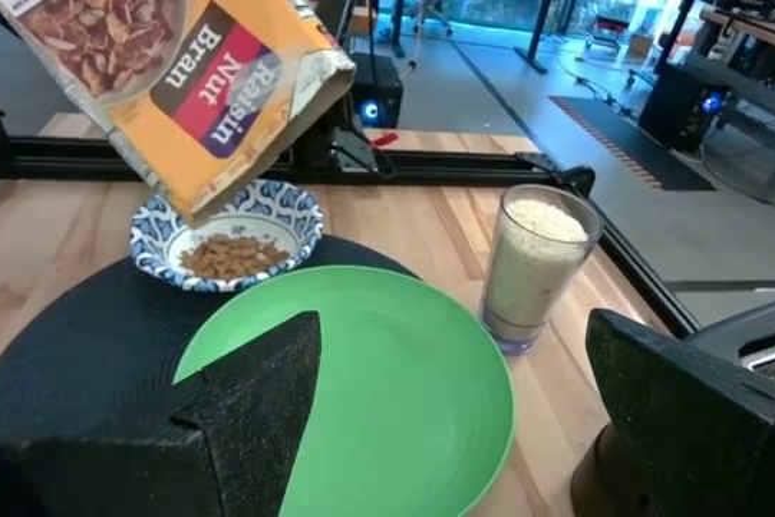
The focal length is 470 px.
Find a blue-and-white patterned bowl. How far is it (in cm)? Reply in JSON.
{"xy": [271, 213], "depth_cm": 53.0}
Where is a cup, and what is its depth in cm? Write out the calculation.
Location: (548, 223)
Edges: (492, 243), (564, 288)
Span in pixels = sqrt((564 - 492)^2 + (288 - 243)^2) = 85 px
Physical span: about 7.1 cm
Distance from the camera = focal length * physical span / span in pixels = 470 * 7.1 / 85 = 39.3 cm
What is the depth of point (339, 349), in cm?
41.5
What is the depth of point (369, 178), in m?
0.654
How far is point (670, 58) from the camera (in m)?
3.627
